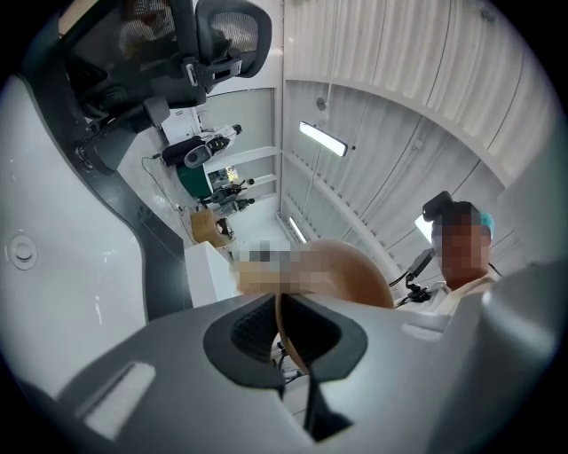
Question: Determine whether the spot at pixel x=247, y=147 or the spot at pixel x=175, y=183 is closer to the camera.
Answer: The spot at pixel x=175, y=183

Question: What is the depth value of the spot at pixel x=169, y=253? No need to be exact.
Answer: 0.3 m

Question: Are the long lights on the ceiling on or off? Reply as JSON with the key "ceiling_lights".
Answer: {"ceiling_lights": "on"}

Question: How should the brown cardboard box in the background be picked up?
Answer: Supported from underneath, with both sides held

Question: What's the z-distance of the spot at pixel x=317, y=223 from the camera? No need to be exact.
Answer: 3.7 m

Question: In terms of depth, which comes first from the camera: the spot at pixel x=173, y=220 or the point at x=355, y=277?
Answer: The point at x=355, y=277

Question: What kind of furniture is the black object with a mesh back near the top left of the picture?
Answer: It is an office chair.

